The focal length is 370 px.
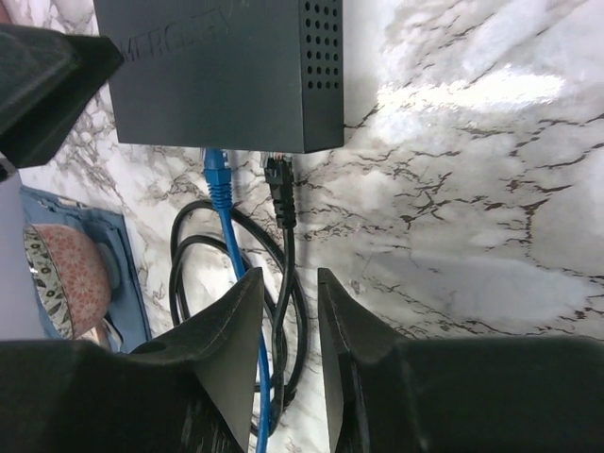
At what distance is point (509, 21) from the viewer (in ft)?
0.34

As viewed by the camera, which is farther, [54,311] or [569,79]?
[54,311]

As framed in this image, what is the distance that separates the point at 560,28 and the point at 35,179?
594mm

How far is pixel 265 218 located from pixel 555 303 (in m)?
0.13

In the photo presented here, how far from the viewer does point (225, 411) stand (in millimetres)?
76

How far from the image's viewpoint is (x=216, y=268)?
0.24 m

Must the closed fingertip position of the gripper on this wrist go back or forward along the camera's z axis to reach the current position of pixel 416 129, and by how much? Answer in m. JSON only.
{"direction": "back", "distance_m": 0.019}

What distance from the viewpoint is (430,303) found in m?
0.14

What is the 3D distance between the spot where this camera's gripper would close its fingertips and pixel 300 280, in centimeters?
4.3

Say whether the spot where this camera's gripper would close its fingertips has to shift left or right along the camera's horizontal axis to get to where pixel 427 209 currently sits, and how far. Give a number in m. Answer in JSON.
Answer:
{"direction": "right", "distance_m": 0.051}

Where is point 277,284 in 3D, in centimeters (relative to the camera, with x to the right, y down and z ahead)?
(-1.5, 3.1, 20.4)

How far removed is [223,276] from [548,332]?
17.9 cm

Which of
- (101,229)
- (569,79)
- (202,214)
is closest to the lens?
(569,79)

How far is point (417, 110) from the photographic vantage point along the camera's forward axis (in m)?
0.13

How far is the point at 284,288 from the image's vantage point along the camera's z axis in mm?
185

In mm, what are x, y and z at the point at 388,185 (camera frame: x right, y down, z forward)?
(32, -17, 143)

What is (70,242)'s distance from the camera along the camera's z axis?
0.32m

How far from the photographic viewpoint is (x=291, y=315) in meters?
0.20

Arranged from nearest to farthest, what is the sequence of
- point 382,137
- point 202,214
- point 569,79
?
point 569,79, point 382,137, point 202,214

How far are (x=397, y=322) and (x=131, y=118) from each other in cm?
18.4

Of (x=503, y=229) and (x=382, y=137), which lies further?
(x=382, y=137)

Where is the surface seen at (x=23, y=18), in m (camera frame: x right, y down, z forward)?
(-0.283, -0.211, 0.369)

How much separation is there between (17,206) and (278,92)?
0.66 metres

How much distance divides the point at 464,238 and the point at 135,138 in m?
0.19

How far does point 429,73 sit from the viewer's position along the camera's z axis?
12.2cm

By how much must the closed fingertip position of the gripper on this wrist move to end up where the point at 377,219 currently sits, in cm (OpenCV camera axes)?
(3.5, -2.3, 0.2)

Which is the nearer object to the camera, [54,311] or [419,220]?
[419,220]
